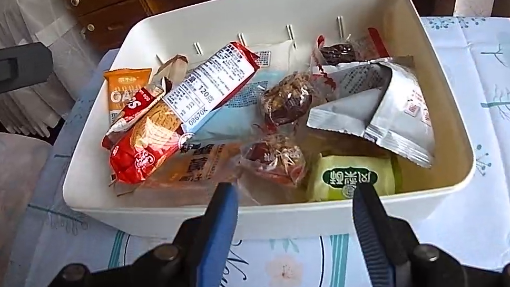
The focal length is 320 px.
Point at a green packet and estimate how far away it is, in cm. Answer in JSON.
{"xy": [335, 175], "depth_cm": 22.5}
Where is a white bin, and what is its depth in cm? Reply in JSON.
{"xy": [306, 8], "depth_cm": 35.2}
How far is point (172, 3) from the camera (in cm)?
96.7
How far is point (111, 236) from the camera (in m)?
0.28
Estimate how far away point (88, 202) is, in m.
0.24
